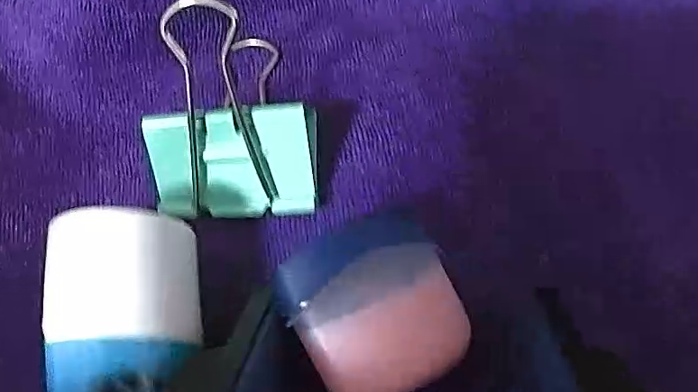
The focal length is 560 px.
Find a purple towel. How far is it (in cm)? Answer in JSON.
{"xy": [532, 59], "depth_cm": 15.5}
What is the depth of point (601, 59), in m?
0.155
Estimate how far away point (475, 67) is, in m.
0.154
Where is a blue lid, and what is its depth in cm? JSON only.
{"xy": [336, 250], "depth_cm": 11.1}
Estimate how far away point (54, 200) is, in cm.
13.2
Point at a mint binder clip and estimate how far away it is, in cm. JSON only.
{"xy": [242, 159], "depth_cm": 12.7}
